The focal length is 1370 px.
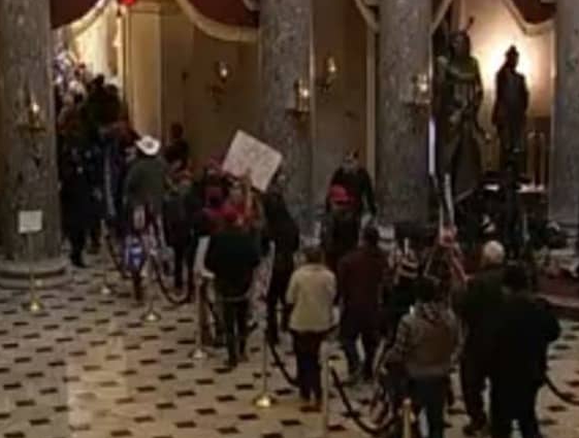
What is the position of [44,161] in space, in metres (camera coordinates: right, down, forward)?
(-2.90, -0.69, 16.27)

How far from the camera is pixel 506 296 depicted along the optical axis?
9.12 metres

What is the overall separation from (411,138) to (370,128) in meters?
3.60

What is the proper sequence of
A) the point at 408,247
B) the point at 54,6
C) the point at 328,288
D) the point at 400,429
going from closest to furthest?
the point at 400,429 → the point at 328,288 → the point at 408,247 → the point at 54,6

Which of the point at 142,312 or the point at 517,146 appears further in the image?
the point at 517,146

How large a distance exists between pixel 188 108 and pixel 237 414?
12337 millimetres

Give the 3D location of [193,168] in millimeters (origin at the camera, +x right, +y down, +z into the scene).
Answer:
(-1502, -791, 21471)

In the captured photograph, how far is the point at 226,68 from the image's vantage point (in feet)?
71.1

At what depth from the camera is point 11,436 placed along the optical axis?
10.8 m

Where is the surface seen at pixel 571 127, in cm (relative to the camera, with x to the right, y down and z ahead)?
(373, -122, 1816)

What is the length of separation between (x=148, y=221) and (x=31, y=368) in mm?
3152

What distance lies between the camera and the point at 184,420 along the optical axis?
11119mm

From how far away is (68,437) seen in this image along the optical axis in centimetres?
1070

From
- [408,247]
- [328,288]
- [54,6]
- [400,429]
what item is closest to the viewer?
[400,429]

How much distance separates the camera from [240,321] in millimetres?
12793

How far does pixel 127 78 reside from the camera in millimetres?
24212

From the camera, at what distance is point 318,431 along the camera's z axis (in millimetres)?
10806

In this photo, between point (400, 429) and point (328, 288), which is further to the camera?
point (328, 288)

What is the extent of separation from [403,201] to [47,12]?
5143mm

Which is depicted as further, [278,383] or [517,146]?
[517,146]

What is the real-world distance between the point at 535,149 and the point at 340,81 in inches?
125

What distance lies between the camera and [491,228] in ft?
55.1

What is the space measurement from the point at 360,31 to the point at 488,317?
39.1ft
